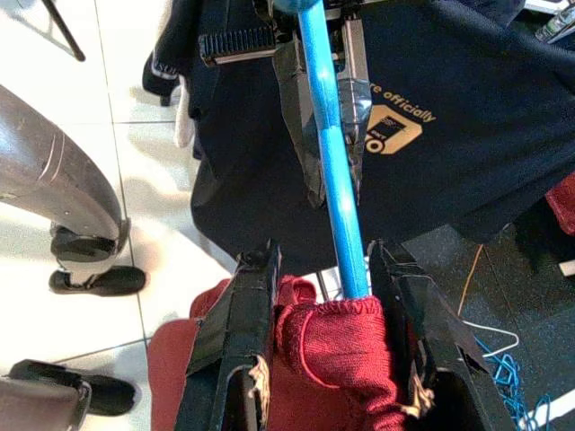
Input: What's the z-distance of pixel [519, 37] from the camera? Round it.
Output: 26 cm
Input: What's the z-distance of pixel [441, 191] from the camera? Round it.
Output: 44 cm
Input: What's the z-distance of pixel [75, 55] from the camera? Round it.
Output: 93 cm
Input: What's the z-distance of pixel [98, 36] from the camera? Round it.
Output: 97 cm
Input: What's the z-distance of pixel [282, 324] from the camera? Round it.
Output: 8 cm
